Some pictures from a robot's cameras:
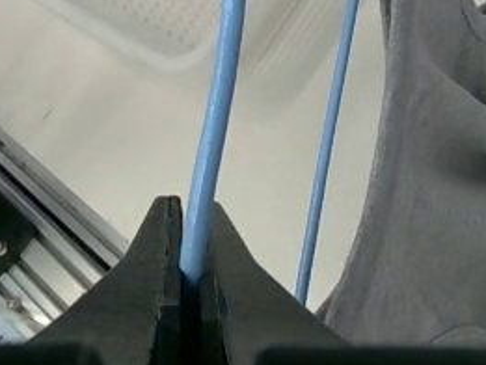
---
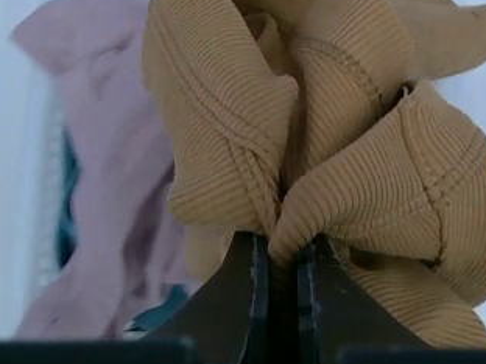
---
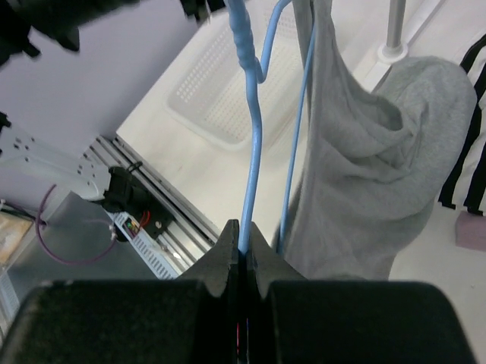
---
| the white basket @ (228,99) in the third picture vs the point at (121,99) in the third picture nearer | the white basket @ (228,99) in the third picture |
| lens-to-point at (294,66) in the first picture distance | 64.9 cm |
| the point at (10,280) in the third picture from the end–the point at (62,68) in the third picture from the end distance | 21.9 cm |
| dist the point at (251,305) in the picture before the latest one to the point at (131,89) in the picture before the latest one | 26.2 cm |
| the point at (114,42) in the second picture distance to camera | 35.5 cm |
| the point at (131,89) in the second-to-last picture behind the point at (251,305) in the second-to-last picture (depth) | 24.4 cm |
